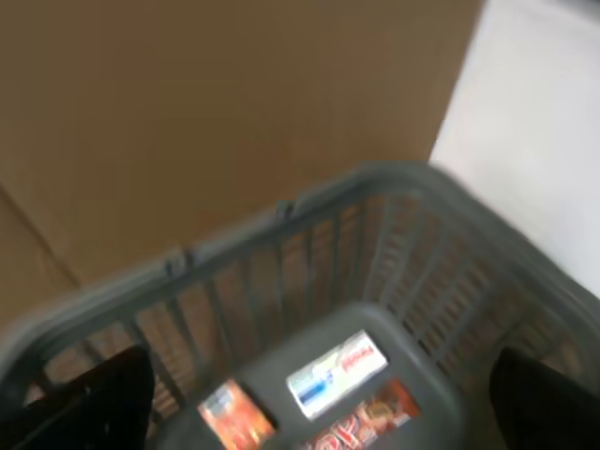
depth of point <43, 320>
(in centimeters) 29.7 centimeters
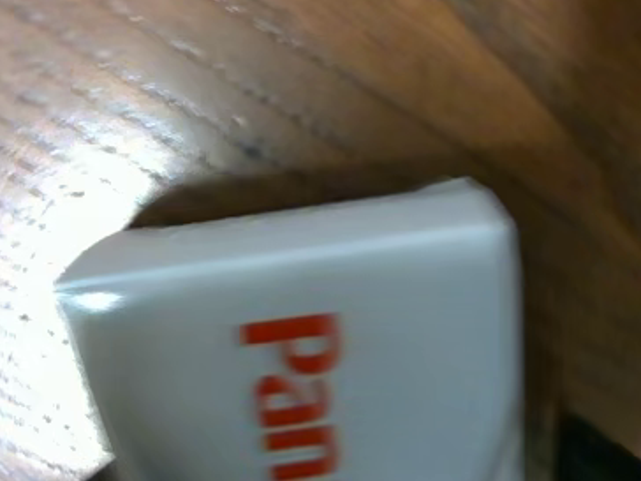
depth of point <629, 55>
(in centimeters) 7.4 centimeters
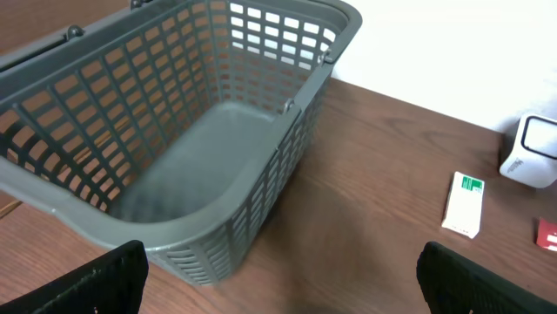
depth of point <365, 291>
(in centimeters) 42.2 centimeters
